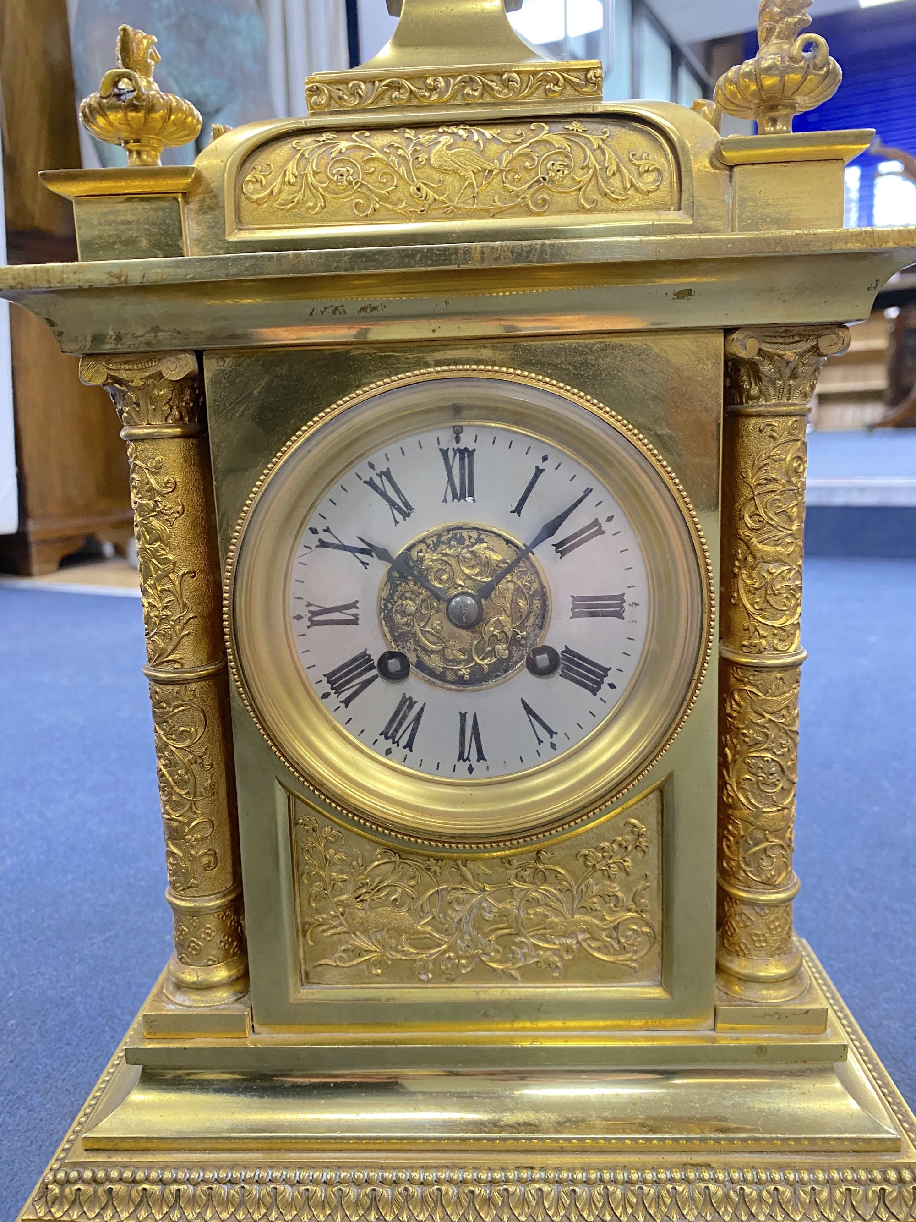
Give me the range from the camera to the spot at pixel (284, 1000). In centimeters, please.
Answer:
35.7 cm
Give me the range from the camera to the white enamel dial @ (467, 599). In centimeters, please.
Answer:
33.7 cm
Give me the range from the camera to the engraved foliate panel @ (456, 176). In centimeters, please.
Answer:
32.3 cm
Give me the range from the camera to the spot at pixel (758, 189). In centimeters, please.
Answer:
31.5 cm
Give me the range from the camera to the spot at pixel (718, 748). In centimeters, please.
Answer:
35.4 cm
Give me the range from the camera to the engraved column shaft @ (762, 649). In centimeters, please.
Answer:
34.2 cm
